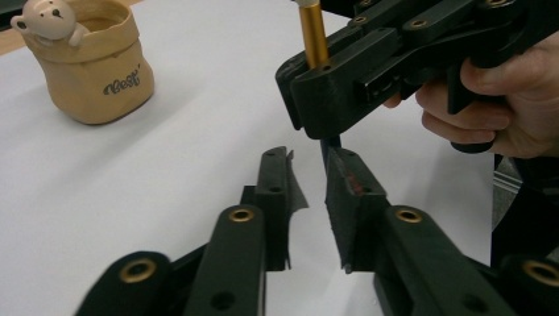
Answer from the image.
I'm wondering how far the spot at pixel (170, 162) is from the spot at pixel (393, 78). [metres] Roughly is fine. About 0.19 m apart.
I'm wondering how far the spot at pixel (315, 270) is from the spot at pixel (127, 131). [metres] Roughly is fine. About 0.20 m apart.
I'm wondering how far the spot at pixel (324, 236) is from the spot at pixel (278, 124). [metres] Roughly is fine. About 0.12 m apart.
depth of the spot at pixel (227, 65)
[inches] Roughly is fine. Around 13 in.
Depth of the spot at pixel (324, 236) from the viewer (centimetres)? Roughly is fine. It's 20 cm away.
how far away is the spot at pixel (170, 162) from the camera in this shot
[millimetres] Depth: 232 mm.
